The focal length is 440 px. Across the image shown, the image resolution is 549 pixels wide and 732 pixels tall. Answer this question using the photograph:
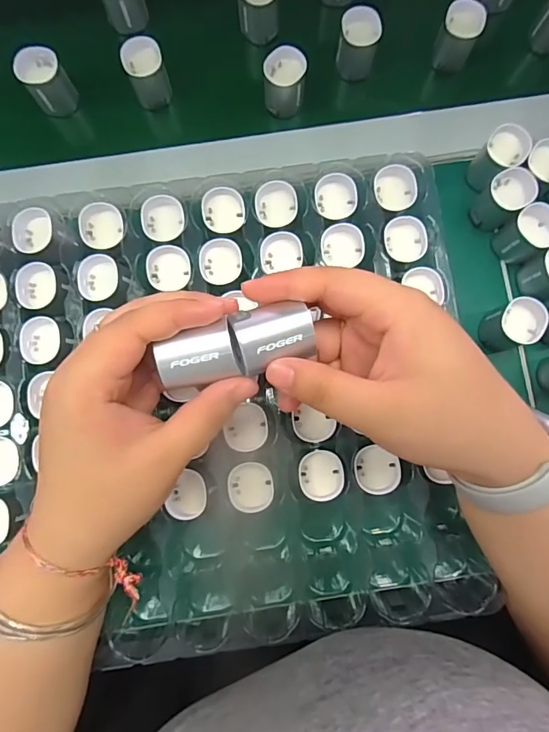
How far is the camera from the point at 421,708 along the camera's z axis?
0.630 feet

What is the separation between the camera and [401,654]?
0.737 feet

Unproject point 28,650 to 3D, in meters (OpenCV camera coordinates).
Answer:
(-0.114, 0.132, 0.205)

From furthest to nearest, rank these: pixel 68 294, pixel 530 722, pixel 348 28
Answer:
pixel 348 28 → pixel 68 294 → pixel 530 722

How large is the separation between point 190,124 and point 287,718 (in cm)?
120.3

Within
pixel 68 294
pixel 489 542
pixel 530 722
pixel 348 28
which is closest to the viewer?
pixel 530 722

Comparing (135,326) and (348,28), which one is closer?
(135,326)

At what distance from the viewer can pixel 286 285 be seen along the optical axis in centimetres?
20.5

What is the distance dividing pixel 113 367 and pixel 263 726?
0.180m

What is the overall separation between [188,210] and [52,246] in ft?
0.298

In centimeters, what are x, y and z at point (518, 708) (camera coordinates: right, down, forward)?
(10.7, 15.0, 19.3)

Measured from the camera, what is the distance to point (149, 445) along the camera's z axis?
0.196 metres

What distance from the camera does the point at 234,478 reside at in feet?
0.936

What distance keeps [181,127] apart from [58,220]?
0.958m

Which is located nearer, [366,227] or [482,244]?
[366,227]

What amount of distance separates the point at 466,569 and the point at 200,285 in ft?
0.854

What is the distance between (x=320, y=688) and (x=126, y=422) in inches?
6.25

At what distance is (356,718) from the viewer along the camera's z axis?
19.5cm

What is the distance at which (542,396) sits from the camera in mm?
314

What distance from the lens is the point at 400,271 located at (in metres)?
0.297

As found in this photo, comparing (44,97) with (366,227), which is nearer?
(366,227)

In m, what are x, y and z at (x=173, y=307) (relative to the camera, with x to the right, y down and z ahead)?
(-0.044, -0.025, 0.192)

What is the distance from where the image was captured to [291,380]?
0.200 meters
